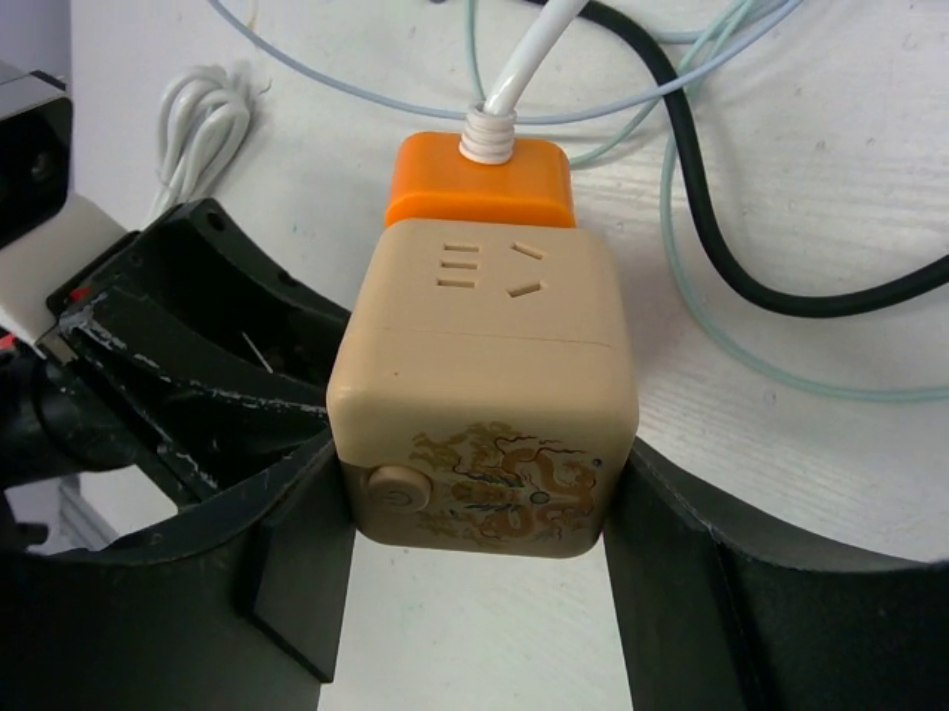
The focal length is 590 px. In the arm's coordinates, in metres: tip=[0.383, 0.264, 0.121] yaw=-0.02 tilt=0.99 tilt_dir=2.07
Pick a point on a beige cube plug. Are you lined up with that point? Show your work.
Beige cube plug: pixel (482, 396)
Spot straight below the gripper: (643, 395)
Gap right in the image ≈ 0.030 m (measured in the arm's xy plane; from this camera angle, the point appears left of the landing spot)
Gap up in the image ≈ 0.016 m
Image right, in the arm's axes = (cos(yaw), sin(yaw)) = (cos(-0.02), sin(-0.02)) = (1.000, -0.020)
Image up, in the arm's axes = (-sin(yaw), cos(yaw)) = (0.020, 1.000)
Move = gap right * image right + gap up * image up = 0.030 * (1.000, -0.020) + 0.016 * (0.020, 1.000) = (0.030, 0.015) m
New position = tip + move = (0.383, 0.264) + (0.030, 0.015) = (0.413, 0.279) m
Length of the move = sqrt(0.030^2 + 0.015^2) = 0.034 m
Lined up (within 0.02 m)? 0.034 >= 0.02, so no
